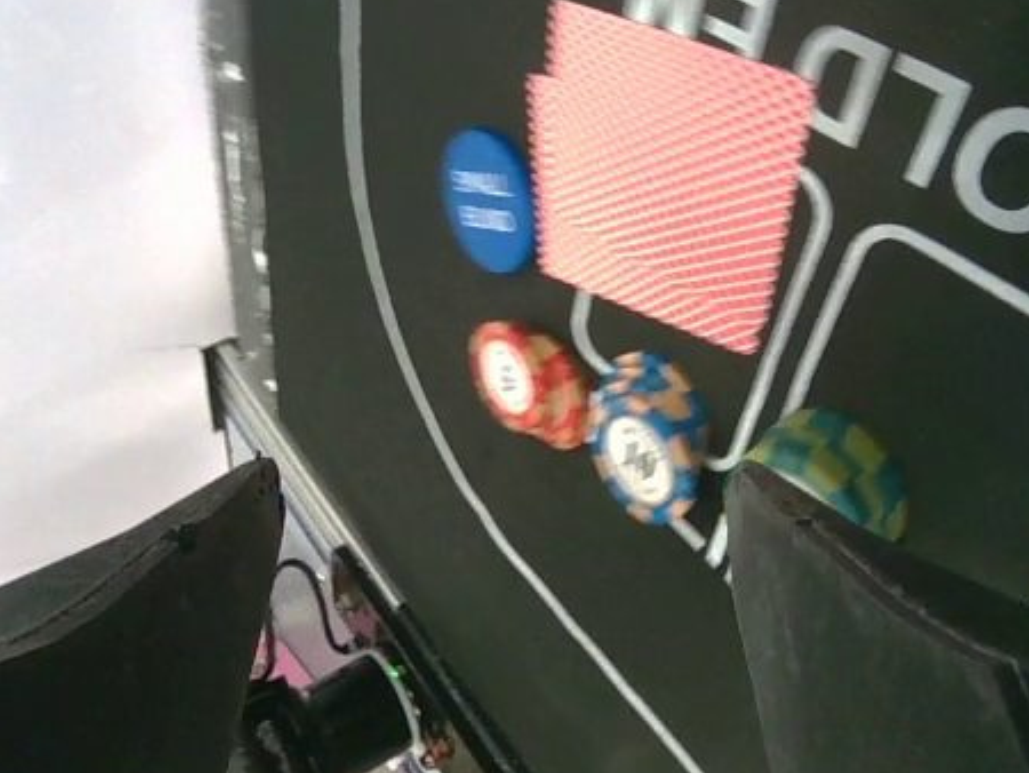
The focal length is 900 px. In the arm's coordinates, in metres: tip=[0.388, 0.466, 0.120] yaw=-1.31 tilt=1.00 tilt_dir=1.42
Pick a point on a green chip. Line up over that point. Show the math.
Green chip: pixel (828, 469)
Going straight down, the gripper lands at: (869, 327)
Error right in the image ~ 0.005 m (measured parallel to the ground, though from here the point appears left of the landing spot)
Error up in the image ~ -0.030 m
Image right, in the arm's axes = (cos(yaw), sin(yaw)) = (cos(-1.31), sin(-1.31)) = (0.258, -0.966)
Image up, in the arm's axes = (-sin(yaw), cos(yaw)) = (0.966, 0.258)
Move = error right * image right + error up * image up = 0.005 * (0.258, -0.966) + (-0.030) * (0.966, 0.258) = (-0.028, -0.013) m
Target = tip + move = (0.388, 0.466) + (-0.028, -0.013) = (0.360, 0.453) m
Length of the move = sqrt((-0.028)**2 + (-0.013)**2) = 0.031 m
Lined up to begin with (within 0.02 m)? 0.031 >= 0.02, so no
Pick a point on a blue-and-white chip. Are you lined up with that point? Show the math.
Blue-and-white chip: pixel (645, 437)
Going straight down, the gripper lands at: (869, 327)
Error right in the image ~ -0.053 m
Error up in the image ~ -0.055 m
Image right, in the arm's axes = (cos(yaw), sin(yaw)) = (cos(-1.31), sin(-1.31)) = (0.258, -0.966)
Image up, in the arm's axes = (-sin(yaw), cos(yaw)) = (0.966, 0.258)
Move = error right * image right + error up * image up = -0.053 * (0.258, -0.966) + (-0.055) * (0.966, 0.258) = (-0.067, 0.037) m
Target = tip + move = (0.388, 0.466) + (-0.067, 0.037) = (0.321, 0.503) m
Length of the move = sqrt((-0.067)**2 + 0.037**2) = 0.077 m
Lined up (within 0.02 m)? 0.077 >= 0.02, so no
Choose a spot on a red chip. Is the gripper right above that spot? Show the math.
Red chip: pixel (527, 378)
Going straight down, the gripper lands at: (869, 327)
Error right in the image ~ -0.111 m
Error up in the image ~ -0.063 m
Image right, in the arm's axes = (cos(yaw), sin(yaw)) = (cos(-1.31), sin(-1.31)) = (0.258, -0.966)
Image up, in the arm's axes = (-sin(yaw), cos(yaw)) = (0.966, 0.258)
Move = error right * image right + error up * image up = -0.111 * (0.258, -0.966) + (-0.063) * (0.966, 0.258) = (-0.089, 0.091) m
Target = tip + move = (0.388, 0.466) + (-0.089, 0.091) = (0.299, 0.557) m
Length of the move = sqrt((-0.089)**2 + 0.091**2) = 0.127 m
Lined up (within 0.02 m)? 0.127 >= 0.02, so no
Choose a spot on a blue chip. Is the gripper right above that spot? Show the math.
Blue chip: pixel (488, 197)
Going straight down, the gripper lands at: (869, 327)
Error right in the image ~ -0.143 m
Error up in the image ~ -0.011 m (measured parallel to the ground, though from here the point appears above the landing spot)
Image right, in the arm's axes = (cos(yaw), sin(yaw)) = (cos(-1.31), sin(-1.31)) = (0.258, -0.966)
Image up, in the arm's axes = (-sin(yaw), cos(yaw)) = (0.966, 0.258)
Move = error right * image right + error up * image up = -0.143 * (0.258, -0.966) + (-0.011) * (0.966, 0.258) = (-0.048, 0.135) m
Target = tip + move = (0.388, 0.466) + (-0.048, 0.135) = (0.340, 0.601) m
Length of the move = sqrt((-0.048)**2 + 0.135**2) = 0.143 m
Lined up (within 0.02 m)? 0.143 >= 0.02, so no
